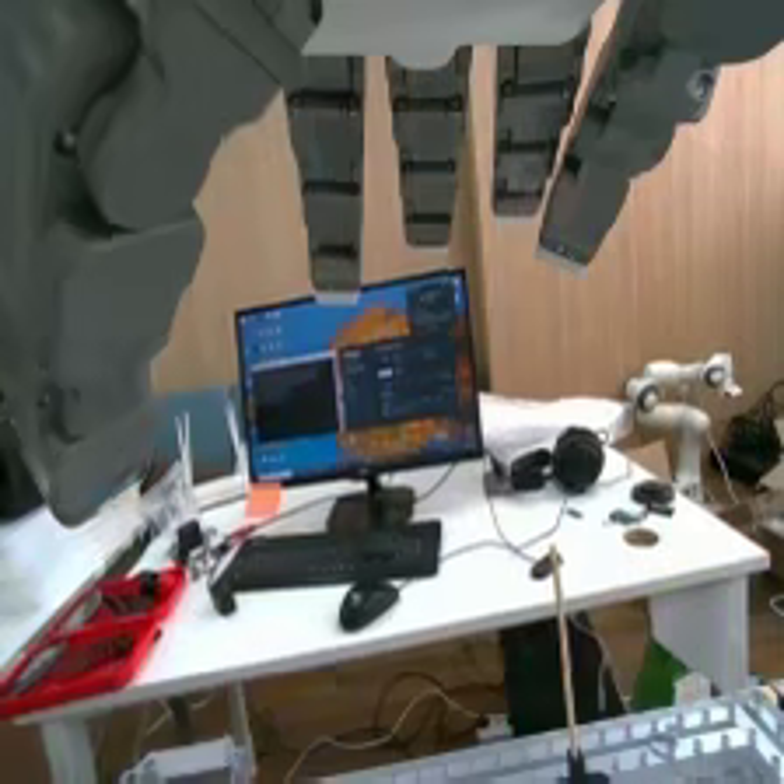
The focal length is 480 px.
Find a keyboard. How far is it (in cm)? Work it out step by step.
Position in the image: (411, 551)
Endpoints: (224, 570), (439, 548)
Apparent size = sqrt((439 - 224)^2 + (570 - 548)^2) = 216 px
True size ≈ 43.7 cm
Distance from the camera = focal length * true size / apparent size = 480 * 43.7 / 216 = 97.1 cm
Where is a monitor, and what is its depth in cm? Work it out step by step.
Position in the image: (386, 383)
Endpoints: (242, 399), (475, 374)
Apparent size = sqrt((475 - 242)^2 + (399 - 374)^2) = 234 px
True size ≈ 54.0 cm
Distance from the camera = focal length * true size / apparent size = 480 * 54.0 / 234 = 110.8 cm
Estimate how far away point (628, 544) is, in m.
0.839
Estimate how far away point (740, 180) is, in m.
2.595
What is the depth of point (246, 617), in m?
0.834
